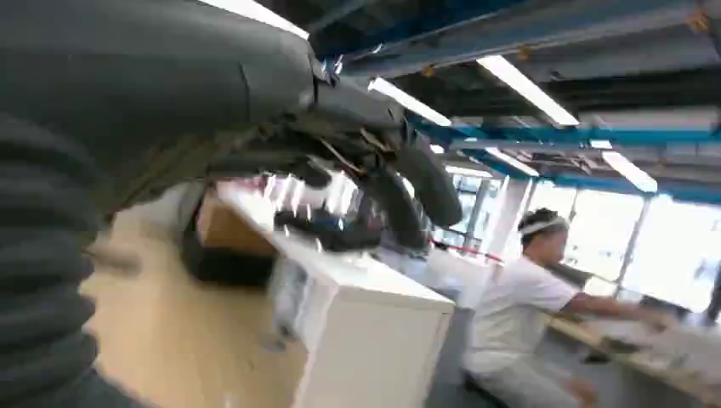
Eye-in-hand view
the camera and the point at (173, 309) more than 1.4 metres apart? nope
